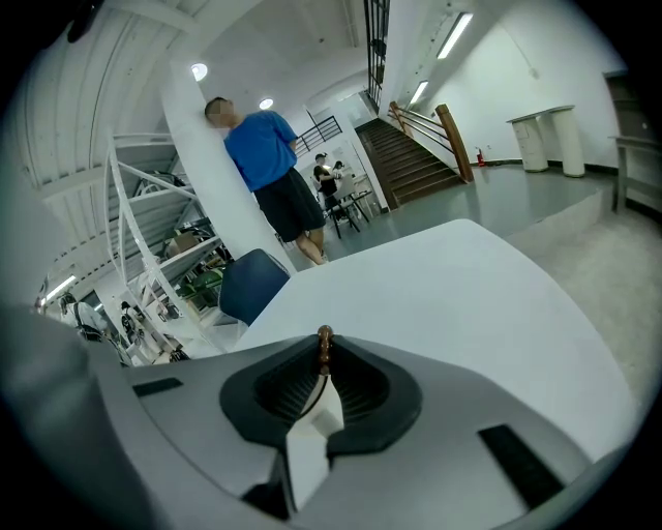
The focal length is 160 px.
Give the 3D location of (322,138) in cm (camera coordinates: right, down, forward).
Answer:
(-30.1, -465.8, 492.3)

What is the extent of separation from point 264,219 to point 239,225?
7.60 inches

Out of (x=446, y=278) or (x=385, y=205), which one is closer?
(x=446, y=278)

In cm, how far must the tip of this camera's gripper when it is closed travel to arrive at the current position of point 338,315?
19.5

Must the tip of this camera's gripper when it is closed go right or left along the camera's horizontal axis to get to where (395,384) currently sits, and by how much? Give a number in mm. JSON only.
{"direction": "right", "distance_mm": 36}

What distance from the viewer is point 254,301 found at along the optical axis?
803 millimetres

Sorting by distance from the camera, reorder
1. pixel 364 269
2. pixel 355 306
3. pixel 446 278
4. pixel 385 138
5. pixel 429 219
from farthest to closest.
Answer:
pixel 385 138, pixel 429 219, pixel 364 269, pixel 355 306, pixel 446 278

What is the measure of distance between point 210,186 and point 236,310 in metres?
0.775

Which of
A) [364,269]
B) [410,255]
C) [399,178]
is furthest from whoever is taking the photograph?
[399,178]

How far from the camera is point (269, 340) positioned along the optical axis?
0.320 meters

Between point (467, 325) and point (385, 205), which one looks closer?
point (467, 325)

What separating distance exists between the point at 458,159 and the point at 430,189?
0.667 m

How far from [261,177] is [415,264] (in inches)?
40.77

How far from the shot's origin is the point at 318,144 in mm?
5008

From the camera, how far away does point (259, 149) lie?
0.838 meters

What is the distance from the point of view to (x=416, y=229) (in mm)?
1464

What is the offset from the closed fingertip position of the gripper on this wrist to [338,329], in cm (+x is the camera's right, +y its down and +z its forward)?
(2.2, 6.4, 15.4)

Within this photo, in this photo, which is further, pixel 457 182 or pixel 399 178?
pixel 399 178

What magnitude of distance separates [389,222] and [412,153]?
212.7 centimetres

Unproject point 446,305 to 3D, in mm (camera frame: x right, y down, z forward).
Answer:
(167, 62, 191)

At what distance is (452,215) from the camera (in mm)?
1298

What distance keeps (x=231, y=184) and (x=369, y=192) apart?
7.067ft

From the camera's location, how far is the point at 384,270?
13.67 inches

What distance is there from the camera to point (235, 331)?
1.453m

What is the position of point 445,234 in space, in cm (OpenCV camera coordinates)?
(28.8, -7.1, 33.7)

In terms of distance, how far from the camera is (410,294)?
9.76 inches

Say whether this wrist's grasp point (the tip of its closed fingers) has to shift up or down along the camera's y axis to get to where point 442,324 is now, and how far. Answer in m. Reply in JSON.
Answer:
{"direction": "down", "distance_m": 0.028}
